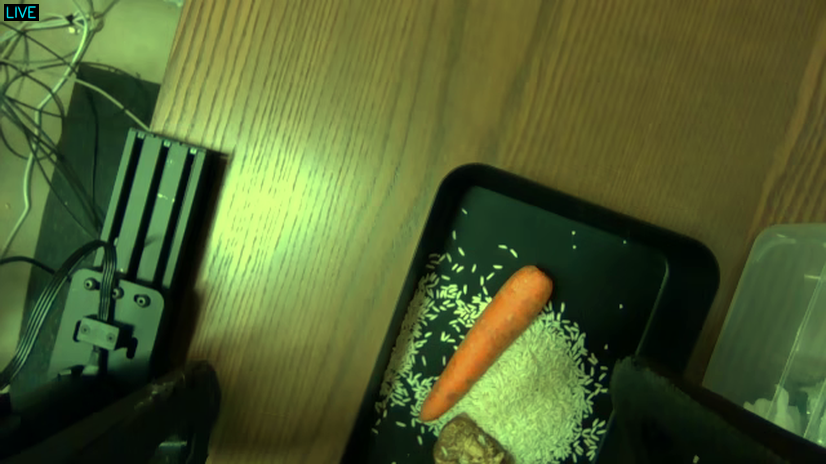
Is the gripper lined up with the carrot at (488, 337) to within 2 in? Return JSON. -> {"result": false}
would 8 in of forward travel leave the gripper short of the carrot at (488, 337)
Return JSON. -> {"result": false}
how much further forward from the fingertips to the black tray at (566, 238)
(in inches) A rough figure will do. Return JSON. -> {"result_in": 8}
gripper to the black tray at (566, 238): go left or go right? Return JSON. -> {"result": "right"}
